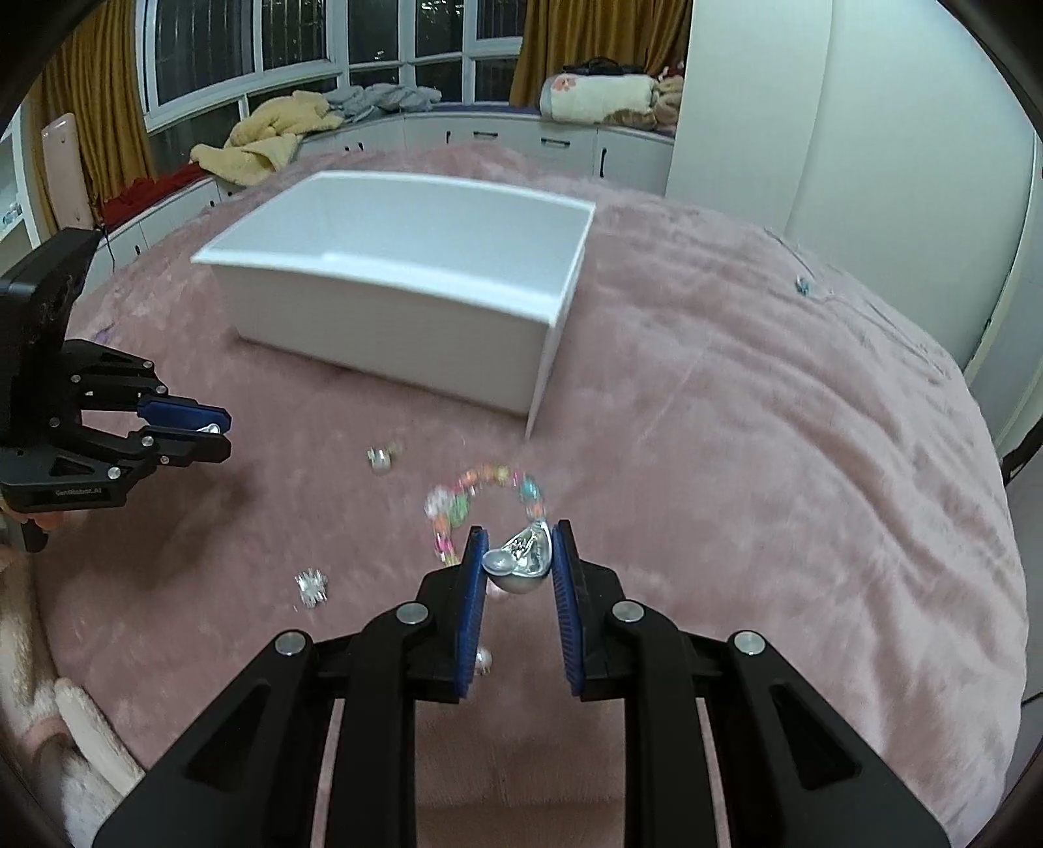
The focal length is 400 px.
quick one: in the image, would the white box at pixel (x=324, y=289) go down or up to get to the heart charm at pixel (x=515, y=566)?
down
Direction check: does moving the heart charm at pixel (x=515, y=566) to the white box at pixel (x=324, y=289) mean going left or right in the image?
left
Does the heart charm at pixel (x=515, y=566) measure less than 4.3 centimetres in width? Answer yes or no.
yes
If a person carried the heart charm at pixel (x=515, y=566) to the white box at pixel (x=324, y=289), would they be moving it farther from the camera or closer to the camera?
farther
